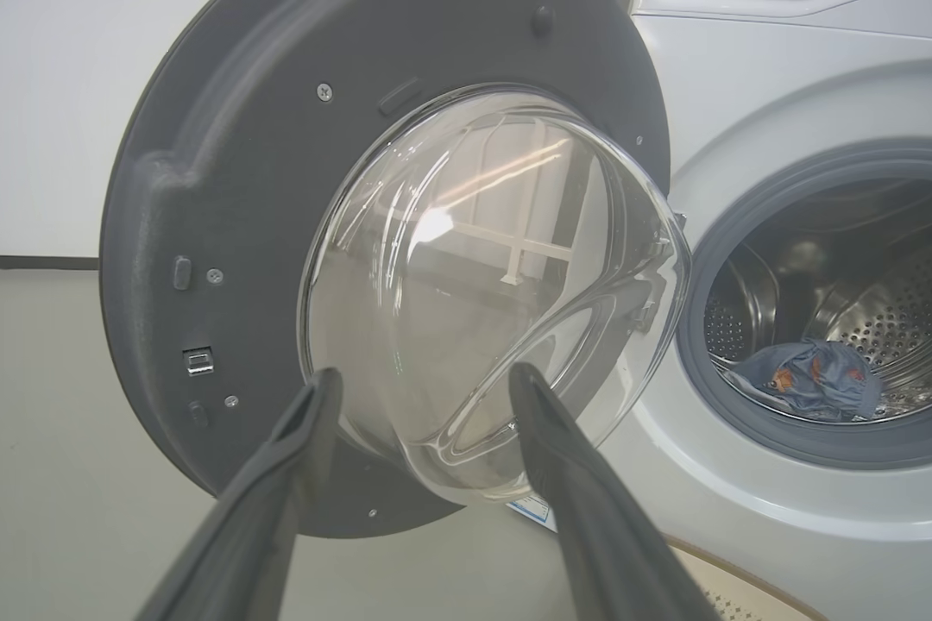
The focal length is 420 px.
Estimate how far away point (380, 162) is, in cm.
21.0
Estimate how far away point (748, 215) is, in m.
0.392
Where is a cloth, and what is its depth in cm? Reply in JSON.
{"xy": [807, 378], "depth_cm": 48.4}
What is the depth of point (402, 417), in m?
0.216
